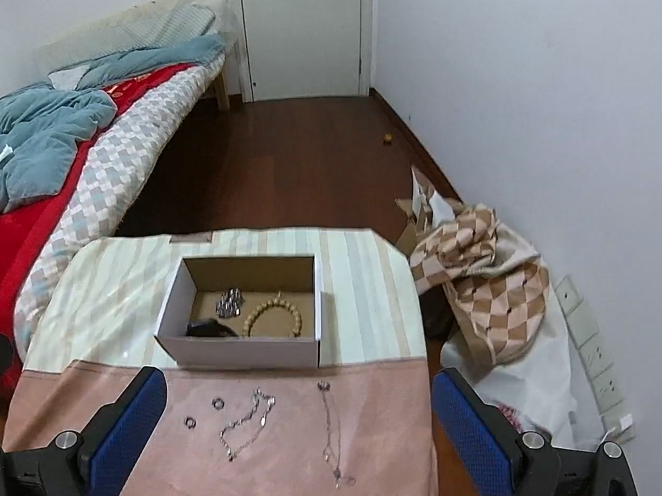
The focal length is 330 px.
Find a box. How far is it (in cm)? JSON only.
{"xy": [199, 279], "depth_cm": 43.6}
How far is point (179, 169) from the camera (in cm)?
154.4
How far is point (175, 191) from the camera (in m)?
1.419
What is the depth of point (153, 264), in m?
0.490
